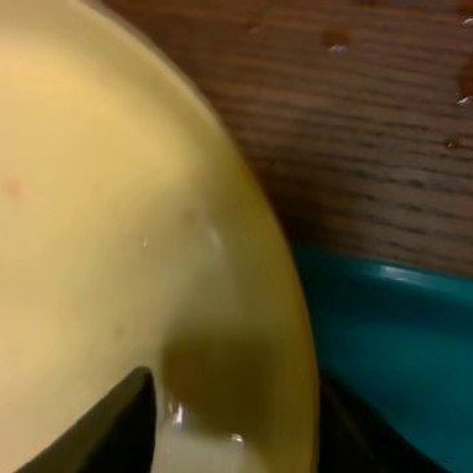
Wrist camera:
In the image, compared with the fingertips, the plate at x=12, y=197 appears higher.
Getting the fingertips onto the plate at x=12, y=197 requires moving 5.4 centimeters to the left, 3.6 centimeters up and 2.7 centimeters forward.
